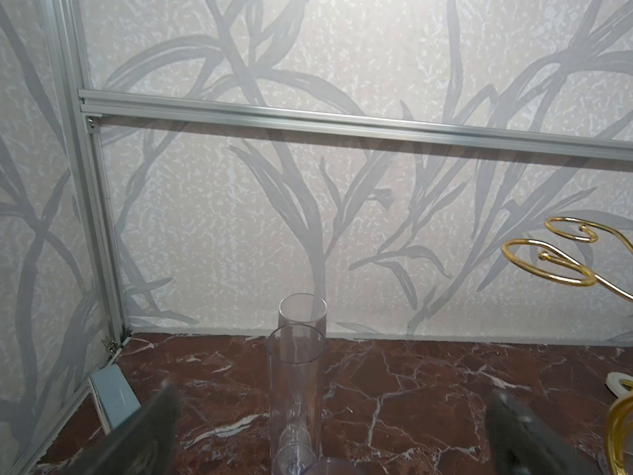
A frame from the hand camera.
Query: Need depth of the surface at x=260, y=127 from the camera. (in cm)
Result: About 53.2 cm
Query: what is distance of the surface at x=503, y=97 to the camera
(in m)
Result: About 0.524 m
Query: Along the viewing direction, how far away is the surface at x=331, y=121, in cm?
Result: About 49.7 cm
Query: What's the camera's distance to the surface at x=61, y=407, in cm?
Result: About 52.7 cm
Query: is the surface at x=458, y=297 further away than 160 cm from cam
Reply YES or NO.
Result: NO
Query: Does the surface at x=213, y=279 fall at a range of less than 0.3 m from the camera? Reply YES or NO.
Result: NO
